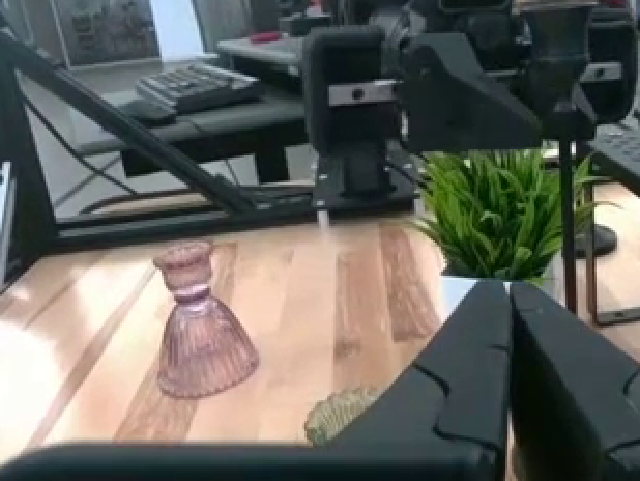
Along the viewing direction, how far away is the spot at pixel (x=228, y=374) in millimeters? 465 mm.
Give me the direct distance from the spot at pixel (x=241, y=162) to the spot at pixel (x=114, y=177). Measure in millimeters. 196 mm.
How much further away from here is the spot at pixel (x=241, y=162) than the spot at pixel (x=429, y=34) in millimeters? 751 mm.
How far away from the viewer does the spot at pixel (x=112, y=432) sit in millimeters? 439 mm.
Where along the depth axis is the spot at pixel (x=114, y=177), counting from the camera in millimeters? 916 mm.
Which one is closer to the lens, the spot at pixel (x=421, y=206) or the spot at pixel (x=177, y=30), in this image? The spot at pixel (x=421, y=206).
